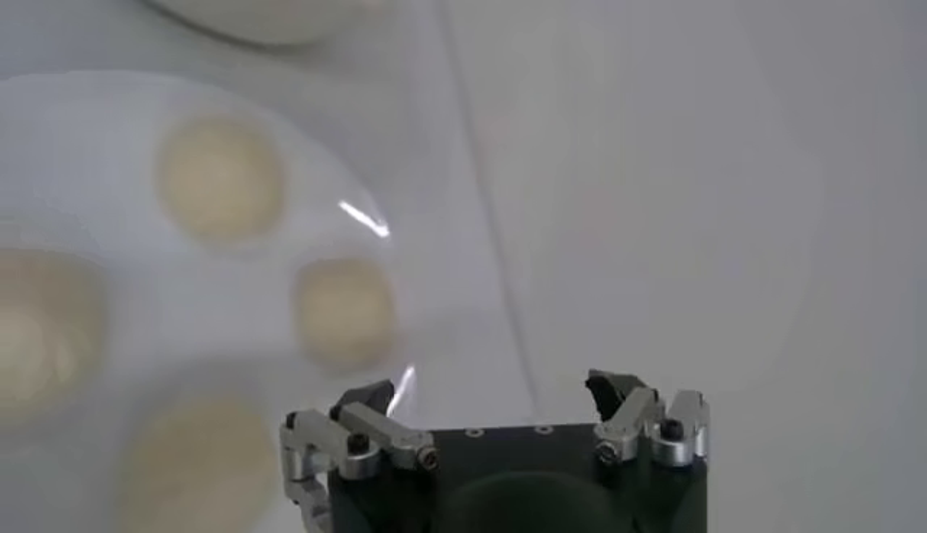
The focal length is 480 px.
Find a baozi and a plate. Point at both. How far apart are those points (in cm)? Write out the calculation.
Baozi: at (344, 310), depth: about 39.3 cm
Plate: at (118, 267), depth: about 27.8 cm
Gap across the image: about 10.9 cm
Depth gap = 39.3 - 27.8 = 11.5 cm
Distance = sqrt(gap across the image^2 + depth gap^2) = sqrt(10.9^2 + 11.5^2) = 15.8 cm
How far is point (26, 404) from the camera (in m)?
0.234
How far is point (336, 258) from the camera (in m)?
0.399
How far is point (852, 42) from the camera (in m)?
0.350
